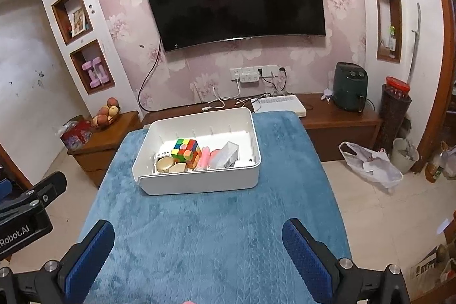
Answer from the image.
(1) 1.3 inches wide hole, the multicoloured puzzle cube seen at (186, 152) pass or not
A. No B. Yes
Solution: A
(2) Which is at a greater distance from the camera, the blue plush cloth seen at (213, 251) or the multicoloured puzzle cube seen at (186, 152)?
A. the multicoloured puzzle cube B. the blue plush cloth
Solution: A
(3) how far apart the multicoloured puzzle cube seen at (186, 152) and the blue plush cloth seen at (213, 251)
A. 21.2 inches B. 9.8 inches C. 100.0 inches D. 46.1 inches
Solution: B
